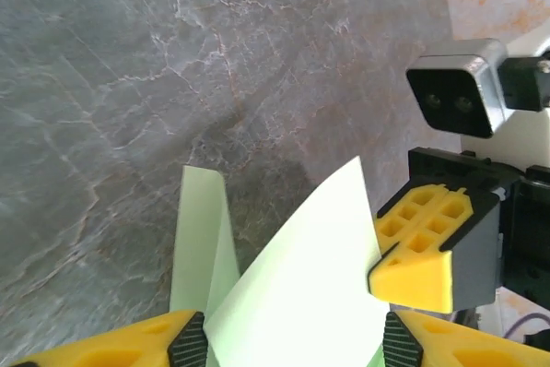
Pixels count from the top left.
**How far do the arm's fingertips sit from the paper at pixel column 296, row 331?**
About 0.046 meters.

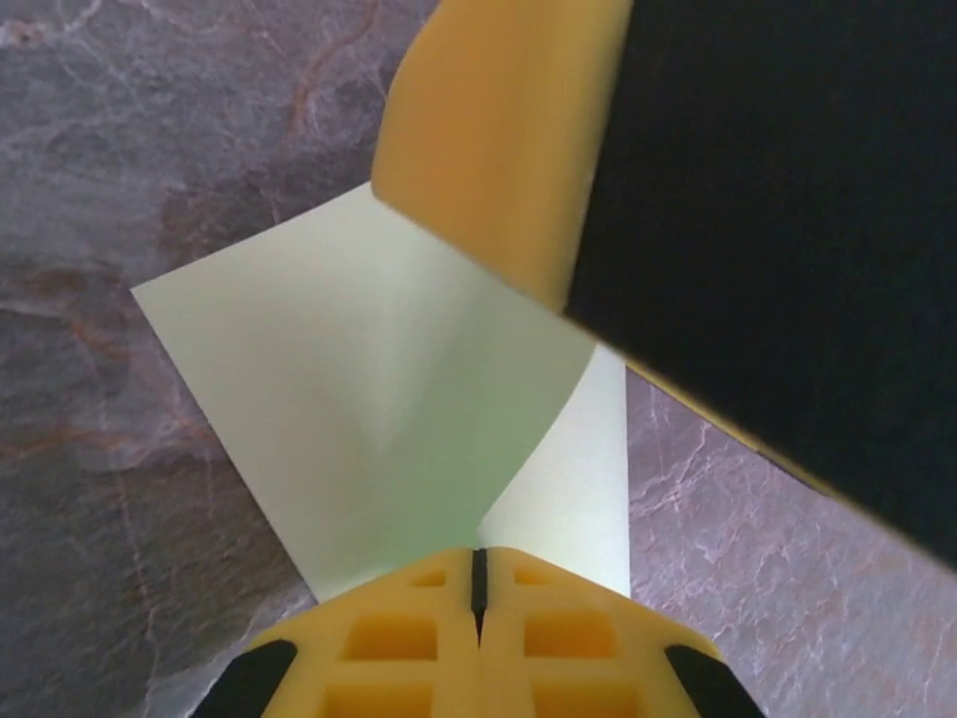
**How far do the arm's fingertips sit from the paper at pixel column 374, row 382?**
About 0.037 meters.

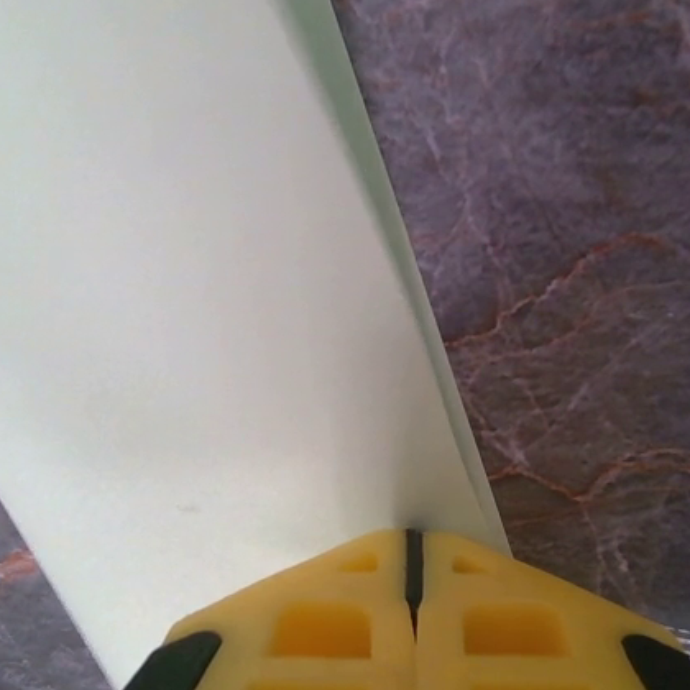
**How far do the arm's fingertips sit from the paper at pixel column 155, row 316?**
About 0.053 meters.

